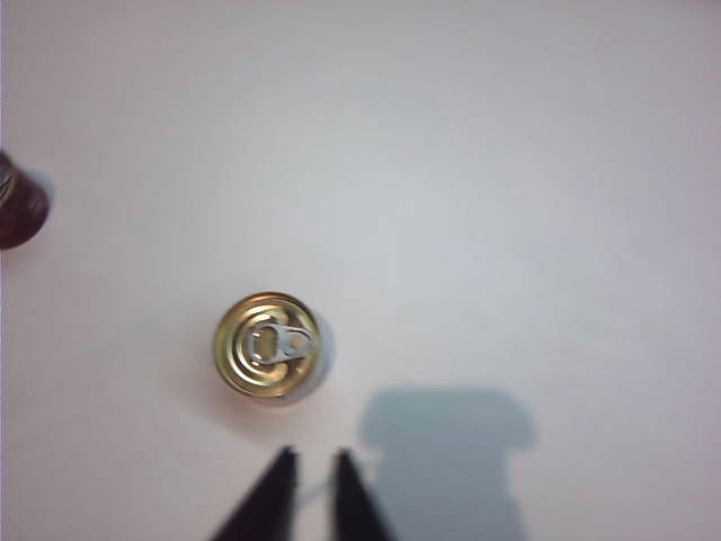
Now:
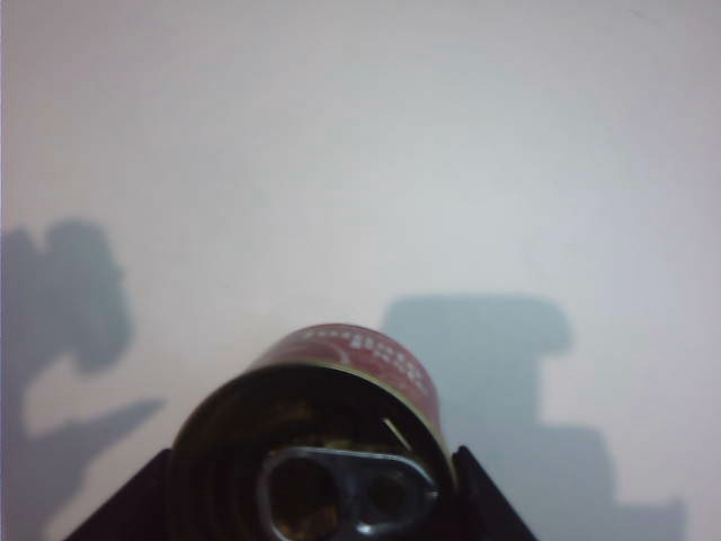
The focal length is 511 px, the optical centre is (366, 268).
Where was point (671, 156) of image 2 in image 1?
[222, 38]
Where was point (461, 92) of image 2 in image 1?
[87, 22]
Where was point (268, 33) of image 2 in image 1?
out of view
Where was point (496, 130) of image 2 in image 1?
[111, 40]
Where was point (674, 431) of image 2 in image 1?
[223, 185]
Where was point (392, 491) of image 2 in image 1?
moved
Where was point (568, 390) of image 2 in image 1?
[158, 178]
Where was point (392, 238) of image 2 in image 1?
[37, 115]
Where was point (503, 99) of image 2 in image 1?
[115, 22]
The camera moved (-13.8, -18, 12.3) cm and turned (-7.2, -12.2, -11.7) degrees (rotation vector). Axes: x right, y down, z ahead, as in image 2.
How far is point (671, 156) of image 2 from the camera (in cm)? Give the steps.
Match in image 1: (222, 38)
Lens distortion: small
Without the rotation = (222, 38) rotated by (7.2, 12.2, 11.7) degrees = (386, -51)
Parallax in x = 386 - 671 = -285 px
Pixels from centre = 386 - 366 = 20 px
Depth = (focal length × move right - pixels from centre × move ahead) / parallax = (511 × (-13.8) - 20 × 12.3) / (-285) = (-7051.8 - 246) / (-285) = -7297.8 / (-285) = 25.6 cm
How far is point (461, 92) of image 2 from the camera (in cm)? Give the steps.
Match in image 1: (87, 22)
Lens distortion: small
Without the rotation = (87, 22) rotated by (7.2, 12.2, 11.7) degrees = (259, -80)
Parallax in x = 259 - 461 = -202 px
Pixels from centre = 259 - 366 = -107 px
Depth = (focal length × move right - pixels from centre × move ahead) / parallax = (511 × (-13.8) - (-107) × 12.3) / (-202) = (-7051.8 - (-1316.1)) / (-202) = -5735.7 / (-202) = 28.4 cm
